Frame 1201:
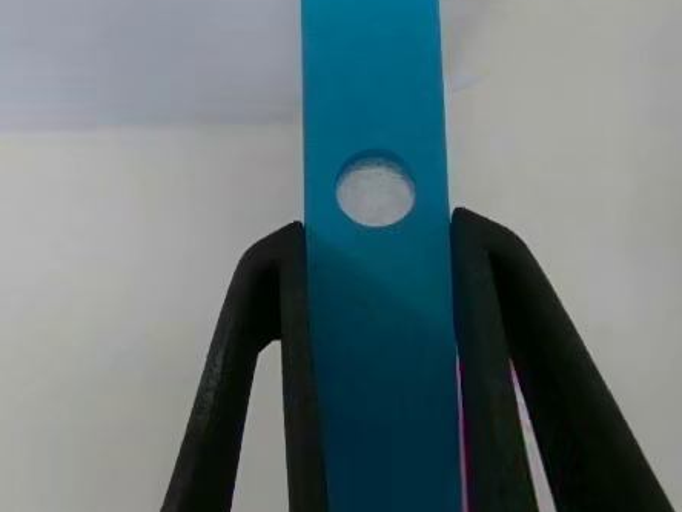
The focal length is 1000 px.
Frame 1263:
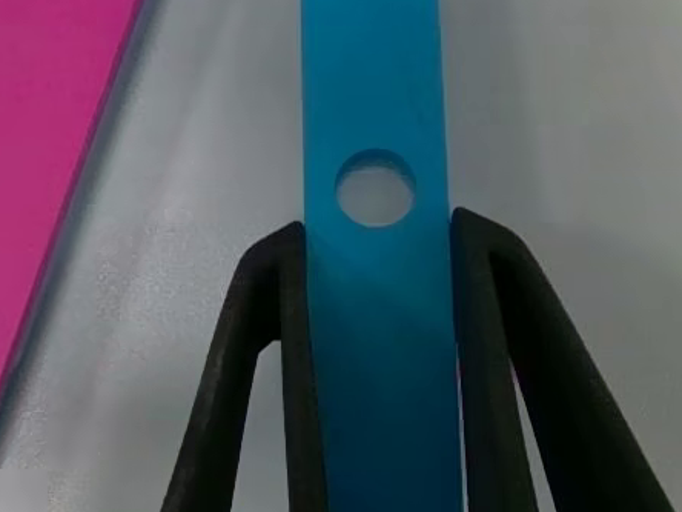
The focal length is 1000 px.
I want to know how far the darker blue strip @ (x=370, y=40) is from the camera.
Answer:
It's roughly 0.133 metres from the lens.
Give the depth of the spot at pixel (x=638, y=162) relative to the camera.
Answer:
I'd say 0.147 metres.
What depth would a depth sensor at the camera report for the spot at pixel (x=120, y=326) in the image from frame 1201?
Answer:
About 0.257 metres from the camera.
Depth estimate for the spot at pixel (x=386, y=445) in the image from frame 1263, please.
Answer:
About 0.120 metres.
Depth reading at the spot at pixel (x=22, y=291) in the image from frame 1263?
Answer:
The camera is 0.127 metres from the spot at pixel (x=22, y=291) in the image from frame 1263.
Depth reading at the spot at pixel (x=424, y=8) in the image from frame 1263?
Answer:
Estimated at 0.135 metres.
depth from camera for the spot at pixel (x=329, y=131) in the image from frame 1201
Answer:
Estimated at 0.132 metres.
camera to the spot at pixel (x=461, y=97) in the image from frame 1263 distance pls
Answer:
It's roughly 0.146 metres from the lens.
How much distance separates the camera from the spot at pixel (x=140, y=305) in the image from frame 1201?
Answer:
About 0.260 metres from the camera.
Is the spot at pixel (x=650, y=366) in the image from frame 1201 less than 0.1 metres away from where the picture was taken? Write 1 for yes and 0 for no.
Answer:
0
